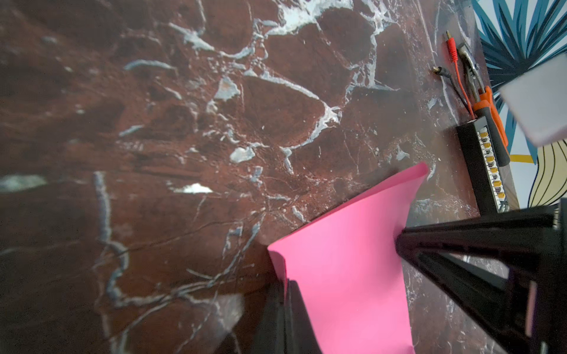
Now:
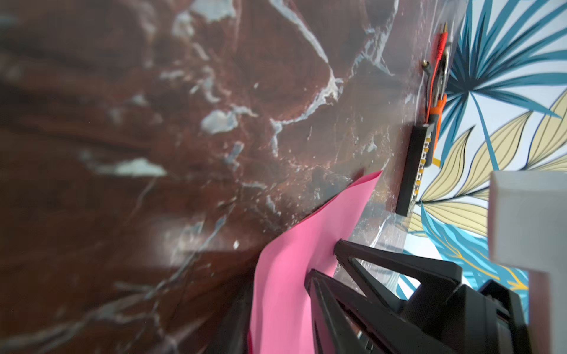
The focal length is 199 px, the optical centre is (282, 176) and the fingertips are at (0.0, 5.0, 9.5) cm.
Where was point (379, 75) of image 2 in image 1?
[380, 94]
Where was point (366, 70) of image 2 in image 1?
[362, 93]
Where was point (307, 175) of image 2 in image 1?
[329, 187]
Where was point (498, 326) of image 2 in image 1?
out of view
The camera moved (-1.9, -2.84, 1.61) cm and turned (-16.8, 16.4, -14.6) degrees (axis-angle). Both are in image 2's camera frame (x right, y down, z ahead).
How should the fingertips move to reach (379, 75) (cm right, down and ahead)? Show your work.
Match in image 1: (380, 94)
Lens distortion: small, but non-square pixels can throw off triangulation
Depth by eye ≈ 16.0 cm
Right of the camera ≈ 7.8 cm
Down from the camera ≈ -7.6 cm
From the fingertips = (right, down, depth) - fingertips = (7.8, -7.6, 16.0) - (0.0, 5.0, 9.5) = (7.8, -12.6, 6.5) cm
Between the fingers? no
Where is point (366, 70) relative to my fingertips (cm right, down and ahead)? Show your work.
Match in image 1: (362, 93)
Lens distortion: small, but non-square pixels can throw off triangulation
Depth by eye ≈ 14.1 cm
Right of the camera ≈ 6.0 cm
Down from the camera ≈ -7.0 cm
From the fingertips = (right, down, depth) - fingertips = (6.0, -7.0, 14.1) - (0.0, 5.0, 9.5) = (6.0, -12.0, 4.6) cm
Between the fingers? no
